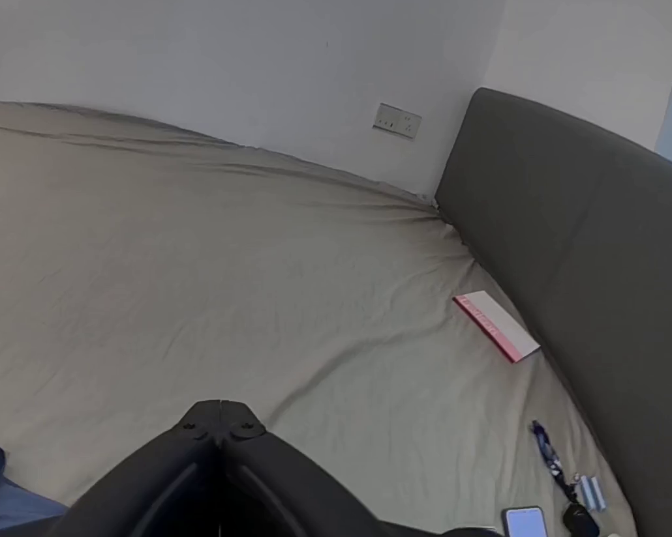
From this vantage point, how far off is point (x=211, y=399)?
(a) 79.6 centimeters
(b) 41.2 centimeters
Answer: (b) 41.2 centimeters
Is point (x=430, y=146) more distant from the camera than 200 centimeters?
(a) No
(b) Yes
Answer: (a) No
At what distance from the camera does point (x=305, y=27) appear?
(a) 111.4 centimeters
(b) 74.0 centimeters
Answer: (a) 111.4 centimeters
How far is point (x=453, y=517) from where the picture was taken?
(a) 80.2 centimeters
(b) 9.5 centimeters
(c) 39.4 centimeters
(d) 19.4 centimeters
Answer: (c) 39.4 centimeters
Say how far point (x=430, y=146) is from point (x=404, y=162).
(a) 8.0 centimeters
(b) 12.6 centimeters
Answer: (b) 12.6 centimeters
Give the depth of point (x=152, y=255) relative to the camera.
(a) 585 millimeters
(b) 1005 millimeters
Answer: (a) 585 millimeters
